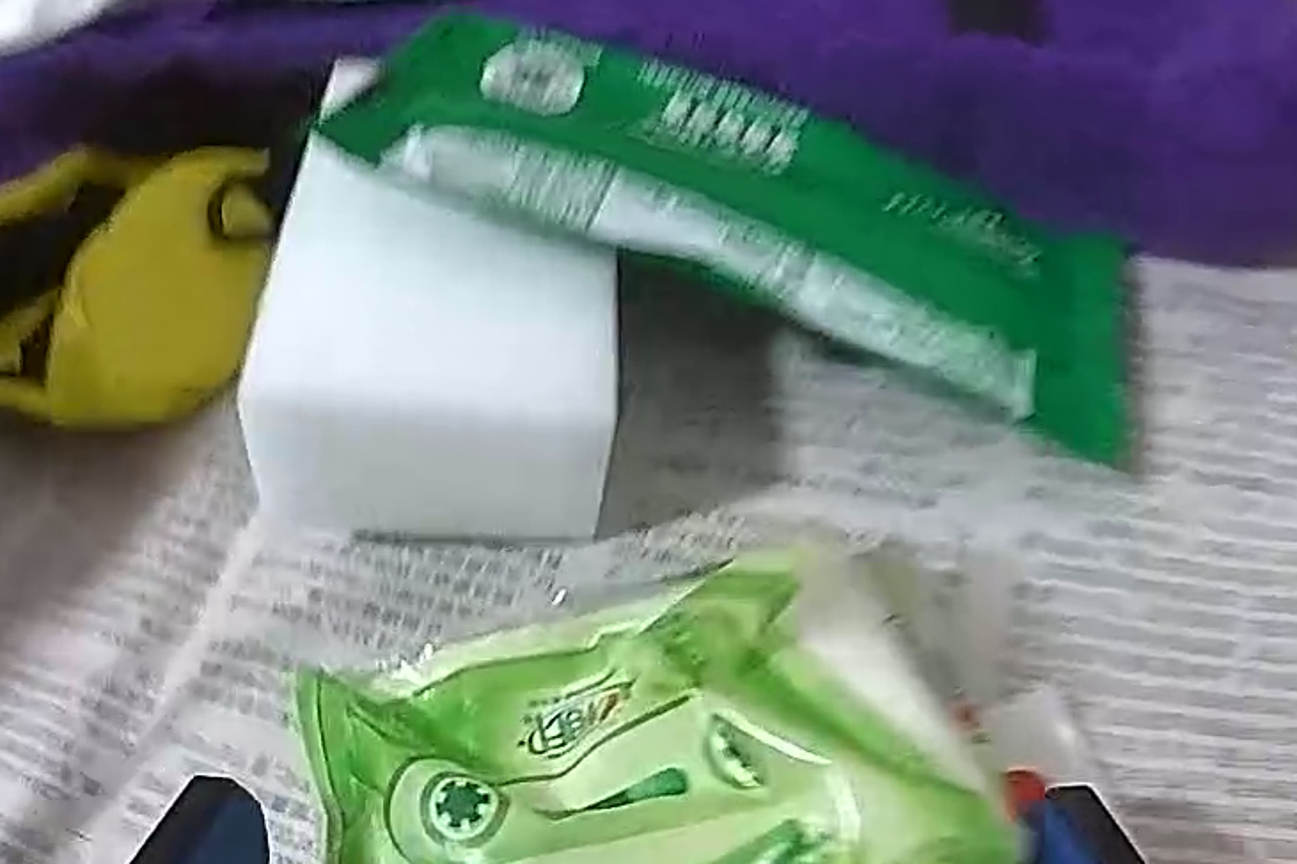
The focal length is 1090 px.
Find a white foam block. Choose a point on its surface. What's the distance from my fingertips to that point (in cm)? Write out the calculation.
Where the fingertips would meet: at (651, 802), depth ≈ 12.9 cm
White foam block: at (437, 357), depth ≈ 14.1 cm
Ahead = object depth − fingertip depth = 14.1 − 12.9 = 1.2 cm
Right of the fingertips ≈ -2.8 cm
Down from the fingertips ≈ -5.5 cm
Straight-line distance = √(ahead² + right² + down²) = √(1.2² + (-2.8)² + (-5.5)²) = 6.3 cm
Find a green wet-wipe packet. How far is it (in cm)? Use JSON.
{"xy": [643, 820], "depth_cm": 11.0}
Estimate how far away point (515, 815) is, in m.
0.11
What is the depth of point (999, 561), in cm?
14.7
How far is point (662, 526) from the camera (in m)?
0.16
